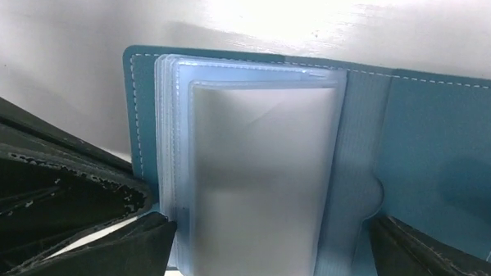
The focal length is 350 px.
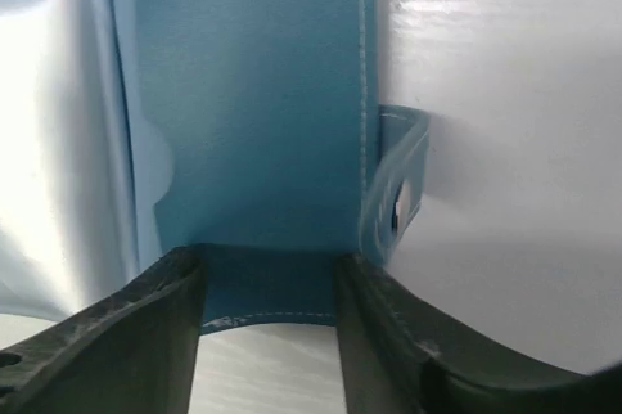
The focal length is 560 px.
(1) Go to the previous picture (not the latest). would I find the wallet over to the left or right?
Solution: Right.
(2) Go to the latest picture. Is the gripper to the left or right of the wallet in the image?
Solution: Right.
